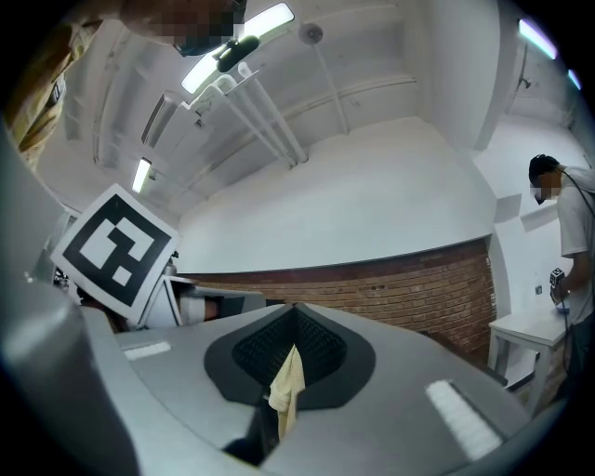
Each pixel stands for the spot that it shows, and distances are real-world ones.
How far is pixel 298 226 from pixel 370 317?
3.565ft

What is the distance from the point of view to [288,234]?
1487mm

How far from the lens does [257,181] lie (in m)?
2.066

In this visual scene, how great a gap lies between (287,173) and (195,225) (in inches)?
94.04

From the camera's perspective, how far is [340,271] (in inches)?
48.90

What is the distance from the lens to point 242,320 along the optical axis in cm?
8.0

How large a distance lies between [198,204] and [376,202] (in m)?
3.688

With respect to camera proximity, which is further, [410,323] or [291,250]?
[291,250]

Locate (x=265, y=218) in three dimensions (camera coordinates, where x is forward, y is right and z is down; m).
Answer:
(1.724, -0.399, -0.220)

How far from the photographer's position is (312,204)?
146.3 centimetres

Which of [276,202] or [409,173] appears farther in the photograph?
[276,202]

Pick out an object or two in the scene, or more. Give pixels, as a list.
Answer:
- garment [287, 386]

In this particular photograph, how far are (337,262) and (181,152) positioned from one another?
2.297 metres

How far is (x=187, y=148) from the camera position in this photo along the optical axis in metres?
1.334

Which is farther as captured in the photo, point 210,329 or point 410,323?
point 410,323

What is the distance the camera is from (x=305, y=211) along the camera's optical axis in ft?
4.852

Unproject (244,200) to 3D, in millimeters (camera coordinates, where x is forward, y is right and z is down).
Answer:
(2070, -828, -563)

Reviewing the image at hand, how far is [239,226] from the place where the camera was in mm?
1928
